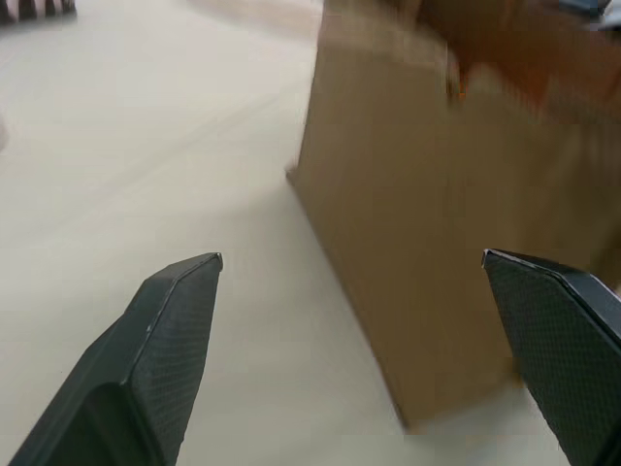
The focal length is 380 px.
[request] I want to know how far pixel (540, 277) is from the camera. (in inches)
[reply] It's roughly 3.0 in from the lens.
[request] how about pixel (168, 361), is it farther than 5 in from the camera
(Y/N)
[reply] N.
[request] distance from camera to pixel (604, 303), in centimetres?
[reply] Estimated at 6.5 cm.
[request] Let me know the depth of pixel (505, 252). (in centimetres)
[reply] That's 9.3 cm.
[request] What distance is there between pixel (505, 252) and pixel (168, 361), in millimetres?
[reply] It's about 79 mm.
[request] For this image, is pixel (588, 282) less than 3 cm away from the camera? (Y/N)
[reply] N.
